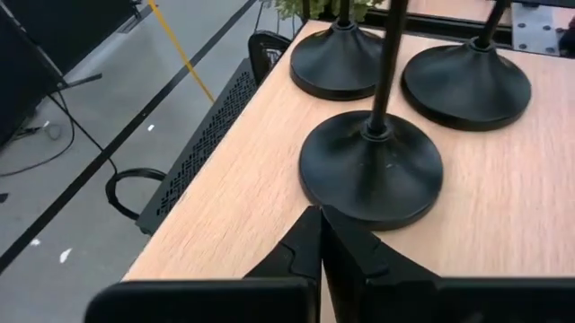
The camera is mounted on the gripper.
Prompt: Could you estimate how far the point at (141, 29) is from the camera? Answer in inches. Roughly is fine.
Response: 90

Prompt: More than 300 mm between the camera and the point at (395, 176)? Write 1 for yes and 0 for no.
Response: 0

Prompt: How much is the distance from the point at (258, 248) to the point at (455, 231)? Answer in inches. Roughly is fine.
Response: 3

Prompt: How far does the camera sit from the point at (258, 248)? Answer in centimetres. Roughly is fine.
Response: 12

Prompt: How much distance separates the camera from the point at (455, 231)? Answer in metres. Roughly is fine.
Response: 0.12

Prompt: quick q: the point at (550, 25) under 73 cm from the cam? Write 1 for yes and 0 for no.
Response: 1

